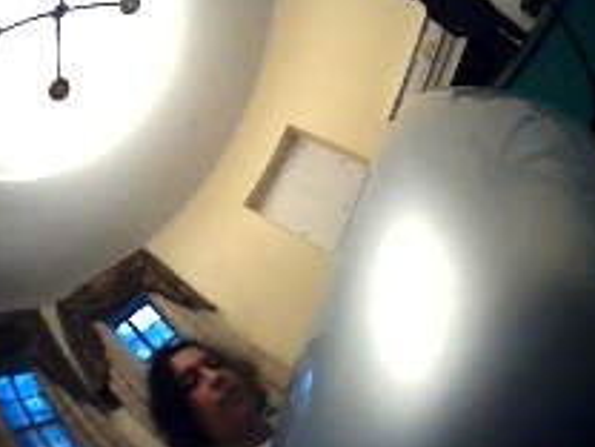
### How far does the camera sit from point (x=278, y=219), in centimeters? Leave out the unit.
353

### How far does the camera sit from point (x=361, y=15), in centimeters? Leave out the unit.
254

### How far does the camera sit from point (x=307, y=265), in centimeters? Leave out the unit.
315

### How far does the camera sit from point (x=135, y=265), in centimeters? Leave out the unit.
273

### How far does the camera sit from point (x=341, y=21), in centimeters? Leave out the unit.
268

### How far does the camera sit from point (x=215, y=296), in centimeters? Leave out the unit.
282

